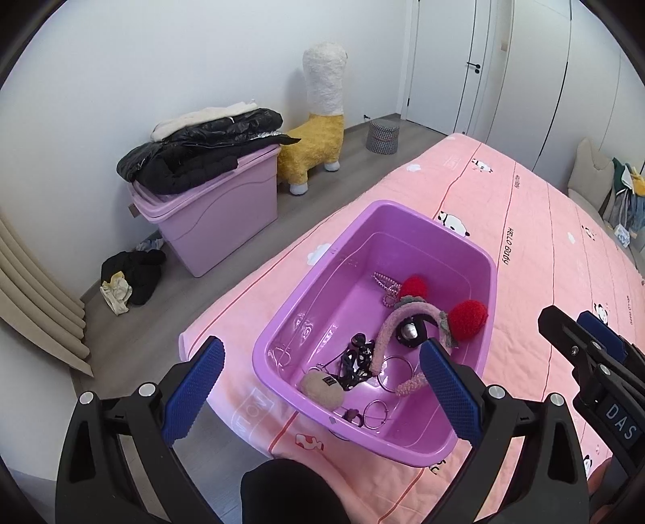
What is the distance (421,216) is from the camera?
401 millimetres

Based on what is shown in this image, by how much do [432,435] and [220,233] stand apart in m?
1.091

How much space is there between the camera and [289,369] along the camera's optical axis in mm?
359

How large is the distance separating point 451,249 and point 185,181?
0.847 m

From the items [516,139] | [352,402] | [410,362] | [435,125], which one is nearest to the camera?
[352,402]

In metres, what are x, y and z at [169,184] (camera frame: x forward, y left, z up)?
(0.709, 0.537, 0.298)

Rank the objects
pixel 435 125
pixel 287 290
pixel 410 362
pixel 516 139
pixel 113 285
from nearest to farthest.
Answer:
pixel 410 362, pixel 287 290, pixel 113 285, pixel 516 139, pixel 435 125

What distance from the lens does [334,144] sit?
4.889ft

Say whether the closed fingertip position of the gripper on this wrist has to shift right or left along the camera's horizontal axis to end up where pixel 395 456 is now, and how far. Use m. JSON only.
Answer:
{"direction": "right", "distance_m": 0.072}

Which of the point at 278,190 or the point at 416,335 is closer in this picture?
the point at 416,335

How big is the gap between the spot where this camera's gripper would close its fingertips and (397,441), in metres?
0.291

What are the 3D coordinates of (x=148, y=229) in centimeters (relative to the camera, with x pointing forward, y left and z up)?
(119.1, 104.0, 23.8)

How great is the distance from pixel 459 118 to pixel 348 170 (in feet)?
5.667

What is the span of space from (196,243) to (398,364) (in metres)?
0.935

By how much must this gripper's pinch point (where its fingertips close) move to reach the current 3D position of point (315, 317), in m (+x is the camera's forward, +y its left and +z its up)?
(0.245, 0.012, -0.039)

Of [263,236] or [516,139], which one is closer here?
[263,236]

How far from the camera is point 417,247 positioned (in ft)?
1.442

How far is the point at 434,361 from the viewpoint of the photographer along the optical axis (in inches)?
3.76

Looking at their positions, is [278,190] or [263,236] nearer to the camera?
[263,236]

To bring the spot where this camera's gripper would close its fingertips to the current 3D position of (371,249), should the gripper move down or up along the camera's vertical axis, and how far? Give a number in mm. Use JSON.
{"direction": "up", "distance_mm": 76}

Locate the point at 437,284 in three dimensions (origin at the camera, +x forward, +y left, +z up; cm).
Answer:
(45.7, -23.0, -3.0)

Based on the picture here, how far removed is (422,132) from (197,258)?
2.658 meters

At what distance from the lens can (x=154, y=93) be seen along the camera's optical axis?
750mm

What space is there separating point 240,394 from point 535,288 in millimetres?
806

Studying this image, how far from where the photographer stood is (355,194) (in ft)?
5.013

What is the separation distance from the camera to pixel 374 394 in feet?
1.283

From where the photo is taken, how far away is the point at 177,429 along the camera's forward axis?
0.206ft
